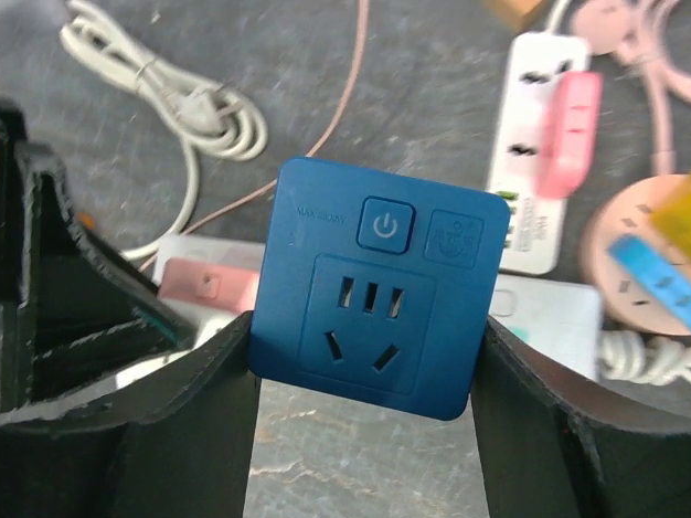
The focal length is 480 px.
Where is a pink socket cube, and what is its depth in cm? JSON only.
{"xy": [571, 124], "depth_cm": 25.0}
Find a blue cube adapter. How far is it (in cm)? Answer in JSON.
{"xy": [385, 242], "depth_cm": 11.5}
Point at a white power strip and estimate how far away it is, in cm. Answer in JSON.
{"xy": [548, 54], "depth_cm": 31.3}
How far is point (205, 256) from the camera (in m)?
0.33
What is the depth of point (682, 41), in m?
0.33
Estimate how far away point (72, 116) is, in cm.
39.0
